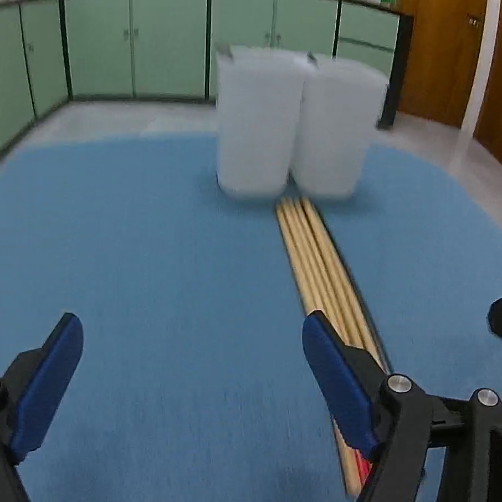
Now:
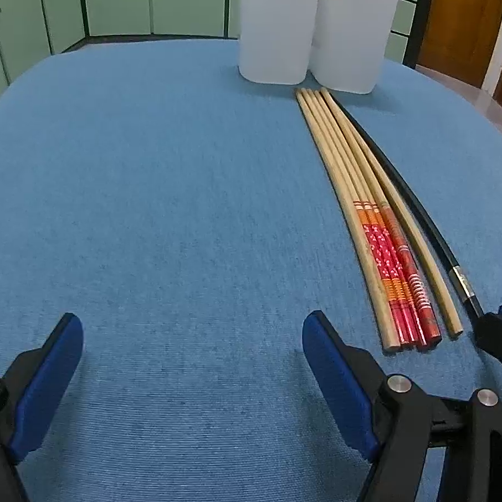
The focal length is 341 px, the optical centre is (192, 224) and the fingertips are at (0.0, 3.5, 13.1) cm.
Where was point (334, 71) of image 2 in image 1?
[315, 173]
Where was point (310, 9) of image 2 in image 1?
[291, 117]
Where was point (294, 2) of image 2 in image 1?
[273, 111]
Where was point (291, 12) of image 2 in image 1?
[270, 122]
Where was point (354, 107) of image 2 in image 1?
[334, 217]
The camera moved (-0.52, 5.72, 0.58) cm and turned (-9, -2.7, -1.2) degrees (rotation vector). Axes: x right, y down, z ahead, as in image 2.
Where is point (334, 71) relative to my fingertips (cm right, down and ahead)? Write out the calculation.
In image 1: (315, 173)
Lens distortion: too large to triangulate
Depth by eye ≈ 27.9 cm
Right of the camera ≈ 13.5 cm
Down from the camera ≈ -14.4 cm
From the fingertips = (right, down, depth) - fingertips = (13.5, -14.4, 27.9) - (0.0, 3.5, 13.1) = (13.5, -17.9, 14.8) cm
Between the fingers? no
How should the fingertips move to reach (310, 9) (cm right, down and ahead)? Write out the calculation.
In image 1: (291, 117)
Lens distortion: too large to triangulate
Depth by eye ≈ 23.6 cm
Right of the camera ≈ 10.1 cm
Down from the camera ≈ -18.4 cm
From the fingertips = (right, down, depth) - fingertips = (10.1, -18.4, 23.6) - (0.0, 3.5, 13.1) = (10.1, -21.9, 10.5) cm
Between the fingers? no
